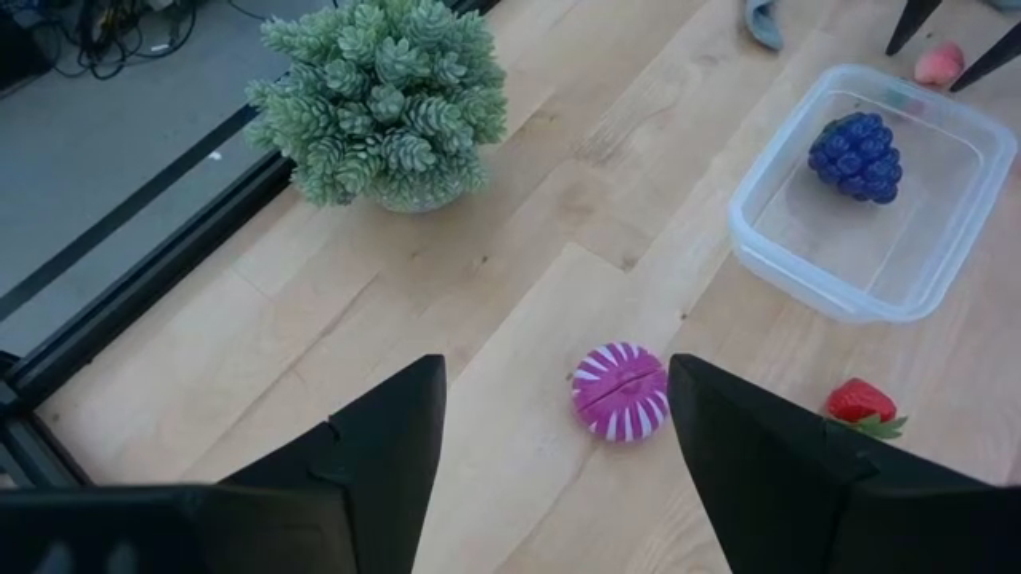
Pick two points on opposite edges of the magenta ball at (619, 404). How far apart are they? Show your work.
Actual size ~ 5.2 cm
Edge pixels: (619, 343), (619, 440)
Size in the image = 440 - 343 = 97 px
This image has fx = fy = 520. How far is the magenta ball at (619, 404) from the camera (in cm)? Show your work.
Depth = focal length * actual size / size in the image = 520 * 5.2 / 97 = 27.9 cm
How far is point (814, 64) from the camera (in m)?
0.423
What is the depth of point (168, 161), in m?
1.657
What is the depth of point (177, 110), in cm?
175.4
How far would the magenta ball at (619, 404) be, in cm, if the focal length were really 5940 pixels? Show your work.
Depth = focal length * actual size / size in the image = 5940 * 5.2 / 97 = 318.4 cm
